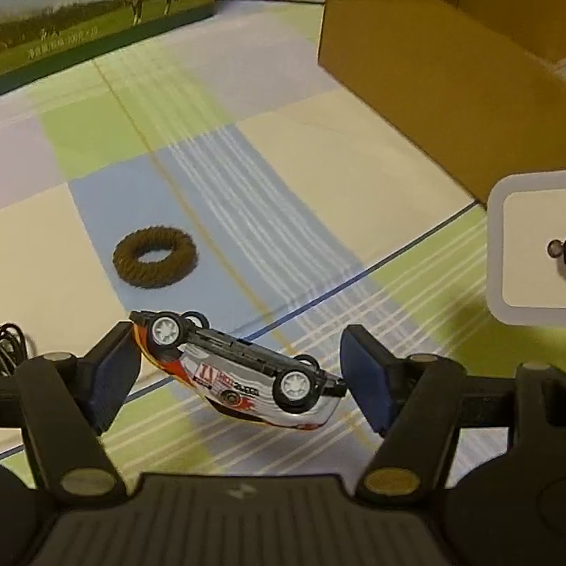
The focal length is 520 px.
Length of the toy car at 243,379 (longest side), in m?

0.059 m

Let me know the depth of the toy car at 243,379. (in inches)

5.2 in

